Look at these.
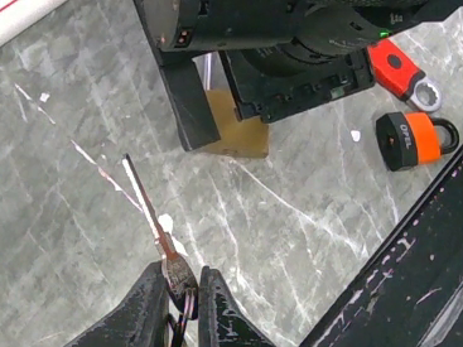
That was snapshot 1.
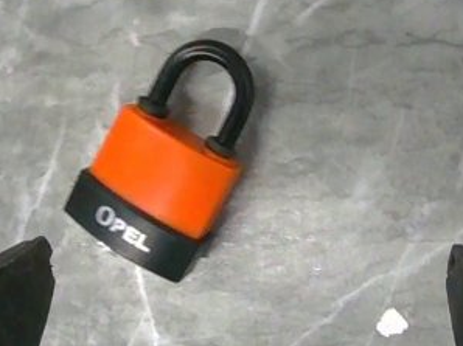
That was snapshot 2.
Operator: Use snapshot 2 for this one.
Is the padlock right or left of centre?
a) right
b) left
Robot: b
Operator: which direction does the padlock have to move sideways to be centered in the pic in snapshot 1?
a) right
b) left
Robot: b
